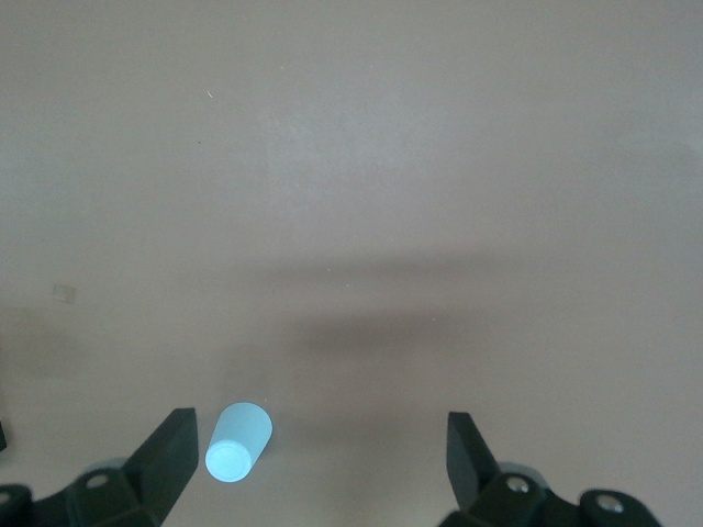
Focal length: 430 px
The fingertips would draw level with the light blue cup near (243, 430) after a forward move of 346 mm.
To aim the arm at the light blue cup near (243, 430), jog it 124 mm to the left and 188 mm down.
